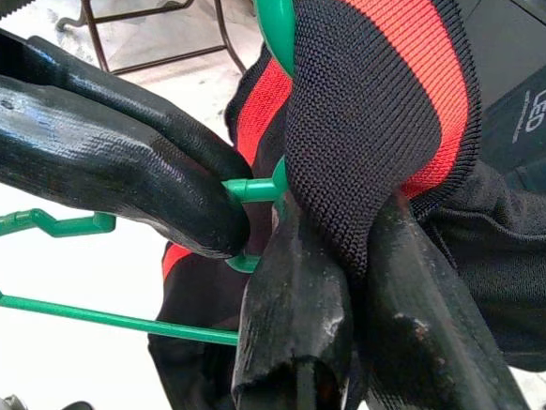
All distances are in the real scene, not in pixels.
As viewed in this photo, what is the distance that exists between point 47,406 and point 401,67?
0.854 m

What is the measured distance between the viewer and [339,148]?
0.207 ft

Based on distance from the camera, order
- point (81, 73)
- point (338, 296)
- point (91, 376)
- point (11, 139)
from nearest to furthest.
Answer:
point (338, 296) → point (11, 139) → point (81, 73) → point (91, 376)

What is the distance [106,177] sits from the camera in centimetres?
8.3

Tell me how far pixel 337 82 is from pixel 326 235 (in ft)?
0.091

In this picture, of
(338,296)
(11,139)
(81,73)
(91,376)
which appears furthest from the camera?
(91,376)

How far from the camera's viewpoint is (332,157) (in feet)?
0.206

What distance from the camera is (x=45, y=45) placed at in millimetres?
114

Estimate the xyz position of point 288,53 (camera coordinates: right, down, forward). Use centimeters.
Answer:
(0.3, -2.9, 7.1)

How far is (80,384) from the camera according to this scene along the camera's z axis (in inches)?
28.11

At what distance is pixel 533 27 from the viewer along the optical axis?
2.833ft

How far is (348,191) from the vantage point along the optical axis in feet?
0.204

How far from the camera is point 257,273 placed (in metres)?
0.063

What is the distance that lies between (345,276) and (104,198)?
58 millimetres

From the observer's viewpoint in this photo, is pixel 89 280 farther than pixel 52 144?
Yes

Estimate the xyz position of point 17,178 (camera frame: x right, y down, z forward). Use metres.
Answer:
(-0.057, -0.006, 0.082)

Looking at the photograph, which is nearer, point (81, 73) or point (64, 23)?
point (81, 73)

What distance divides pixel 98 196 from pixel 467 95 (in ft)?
0.276

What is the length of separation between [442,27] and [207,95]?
3.402 ft

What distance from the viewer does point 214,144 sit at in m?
0.115

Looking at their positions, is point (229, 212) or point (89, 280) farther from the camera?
point (89, 280)

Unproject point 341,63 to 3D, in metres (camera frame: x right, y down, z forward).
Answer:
(0.013, -0.026, 0.068)
